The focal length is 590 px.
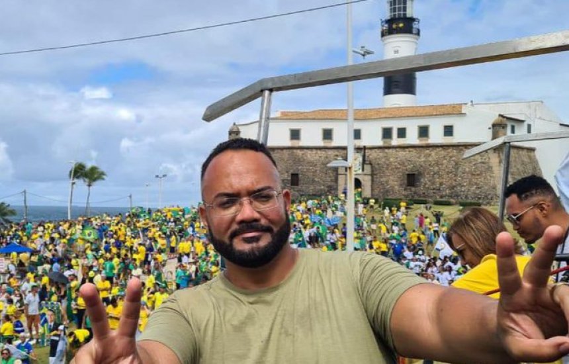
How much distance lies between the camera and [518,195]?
3.35 metres

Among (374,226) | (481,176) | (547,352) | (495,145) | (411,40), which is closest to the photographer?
(547,352)

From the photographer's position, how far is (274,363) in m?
1.71

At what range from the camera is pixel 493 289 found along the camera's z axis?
8.29ft

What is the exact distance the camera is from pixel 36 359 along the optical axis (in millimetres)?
10445

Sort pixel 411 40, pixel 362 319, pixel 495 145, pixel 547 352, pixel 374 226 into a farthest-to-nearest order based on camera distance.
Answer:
pixel 411 40, pixel 374 226, pixel 495 145, pixel 362 319, pixel 547 352

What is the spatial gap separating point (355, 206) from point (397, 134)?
10863 mm

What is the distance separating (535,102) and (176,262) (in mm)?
36227

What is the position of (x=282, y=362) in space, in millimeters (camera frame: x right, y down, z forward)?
(-5, 524, 1714)

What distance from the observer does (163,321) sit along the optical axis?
5.84 ft

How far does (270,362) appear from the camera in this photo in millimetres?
1715

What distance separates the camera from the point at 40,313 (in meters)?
13.3

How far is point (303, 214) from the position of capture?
3002cm

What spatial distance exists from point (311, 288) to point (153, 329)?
1.62 ft

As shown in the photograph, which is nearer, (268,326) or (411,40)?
(268,326)

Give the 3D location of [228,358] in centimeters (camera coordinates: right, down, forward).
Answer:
(-17, 53, 176)

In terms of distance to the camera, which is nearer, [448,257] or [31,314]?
[31,314]

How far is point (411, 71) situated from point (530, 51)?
58 cm

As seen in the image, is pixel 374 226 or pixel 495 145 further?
pixel 374 226

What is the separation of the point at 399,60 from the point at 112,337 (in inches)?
82.8

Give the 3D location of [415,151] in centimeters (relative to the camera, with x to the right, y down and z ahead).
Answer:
(986, -232, 4447)

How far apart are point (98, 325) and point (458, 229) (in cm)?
215

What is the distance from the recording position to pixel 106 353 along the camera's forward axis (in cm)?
137
